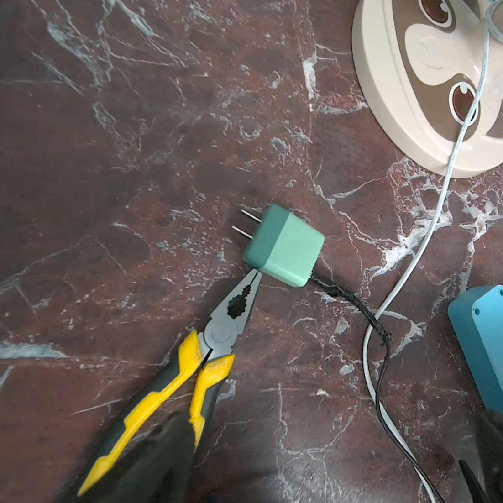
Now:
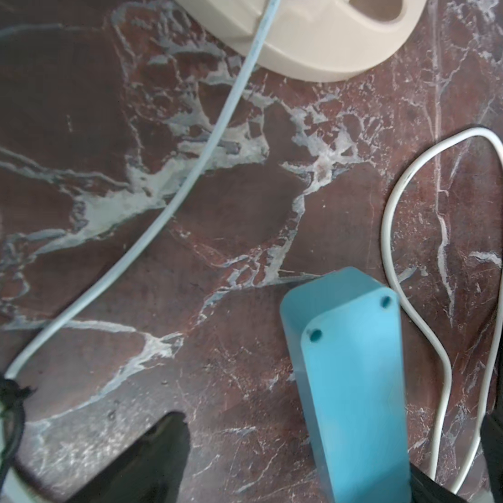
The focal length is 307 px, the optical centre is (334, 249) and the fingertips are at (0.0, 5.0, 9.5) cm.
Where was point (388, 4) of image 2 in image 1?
out of view
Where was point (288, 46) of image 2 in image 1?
[461, 164]
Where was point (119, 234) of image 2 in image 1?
[397, 267]
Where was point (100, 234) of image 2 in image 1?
[391, 268]
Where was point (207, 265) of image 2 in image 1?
[432, 284]
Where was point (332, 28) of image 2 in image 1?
[480, 150]
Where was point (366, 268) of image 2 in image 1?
out of view
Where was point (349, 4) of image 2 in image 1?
[486, 135]
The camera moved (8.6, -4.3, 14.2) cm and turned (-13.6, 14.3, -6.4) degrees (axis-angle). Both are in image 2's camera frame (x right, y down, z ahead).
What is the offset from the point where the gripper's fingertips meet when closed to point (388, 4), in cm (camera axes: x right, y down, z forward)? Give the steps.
Same point in image 1: out of view, so can't triangulate
Estimated depth ≈ 19.2 cm
Right of the camera ≈ 3.4 cm
Down from the camera ≈ -14.4 cm
From the fingertips = (right, down, depth) − fingertips = (3.4, -14.4, 19.2) − (0.0, 5.0, 9.5) = (3.4, -19.4, 9.7) cm
Would closing now pinch that exact spot? no
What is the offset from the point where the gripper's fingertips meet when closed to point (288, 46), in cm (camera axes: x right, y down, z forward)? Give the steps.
Same point in image 1: (461, 164)
Lens distortion: small
Corrected for the turn = (461, 164) rotated by (13.6, -14.3, 6.4) degrees = (398, 100)
Parallax in x = 398 − 288 = 110 px
Pixels from centre = 398 − 334 = 64 px
Depth = (focal length × move right − pixels from centre × move ahead) ÷ parallax = (307 × 8.6 − 64 × 14.2) ÷ 110 = (2640.2 − 908.8) ÷ 110 = 1731.4 ÷ 110 = 15.7 cm
Right of the camera ≈ -2.3 cm
Down from the camera ≈ -9.7 cm
From the fingertips = (right, down, depth) − fingertips = (-2.3, -9.7, 15.7) − (0.0, 5.0, 9.5) = (-2.3, -14.7, 6.2) cm
Would closing now pinch that exact spot? no
